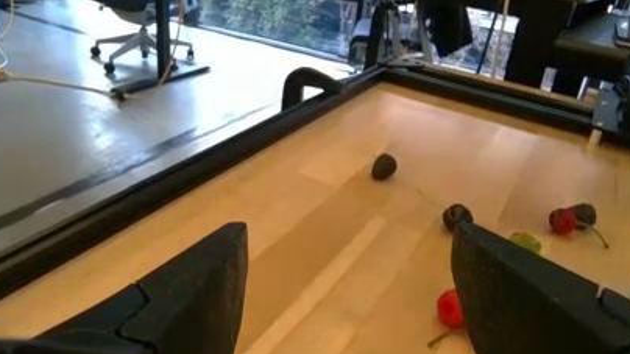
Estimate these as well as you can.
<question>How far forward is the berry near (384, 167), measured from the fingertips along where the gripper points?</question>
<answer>About 36.3 centimeters along the axis.</answer>
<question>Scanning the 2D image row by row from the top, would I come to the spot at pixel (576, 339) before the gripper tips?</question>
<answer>No.</answer>
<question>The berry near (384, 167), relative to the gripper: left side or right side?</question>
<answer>Should be right.</answer>
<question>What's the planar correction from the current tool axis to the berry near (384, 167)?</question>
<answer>You'd move 6.3 centimeters right and 11.9 centimeters down.</answer>
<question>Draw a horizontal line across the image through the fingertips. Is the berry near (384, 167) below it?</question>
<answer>No.</answer>
